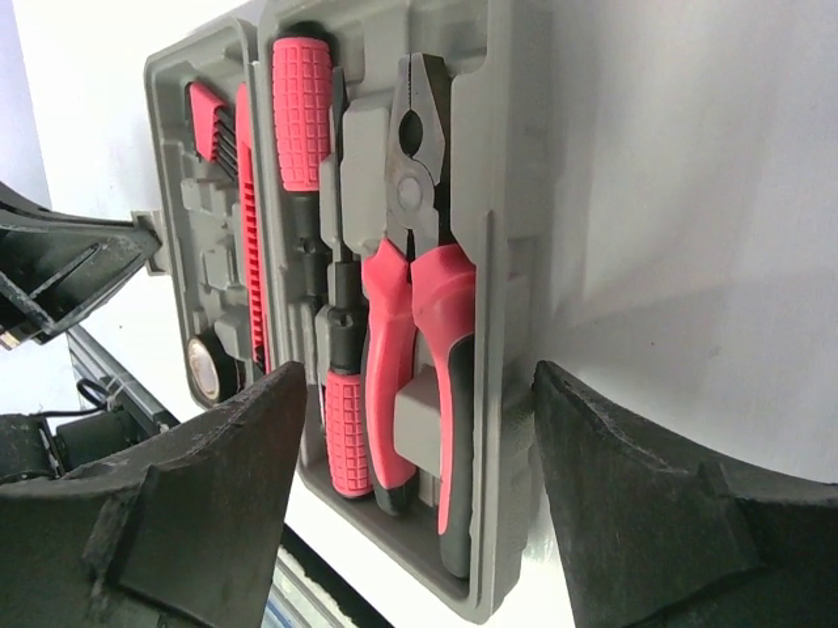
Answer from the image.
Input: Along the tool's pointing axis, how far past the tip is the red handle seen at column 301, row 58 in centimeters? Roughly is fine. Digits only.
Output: 11
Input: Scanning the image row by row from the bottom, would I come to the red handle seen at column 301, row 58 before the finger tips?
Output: no
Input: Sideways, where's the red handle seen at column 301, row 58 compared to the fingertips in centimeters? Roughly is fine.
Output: 4 left
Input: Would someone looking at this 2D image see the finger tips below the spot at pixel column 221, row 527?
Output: no
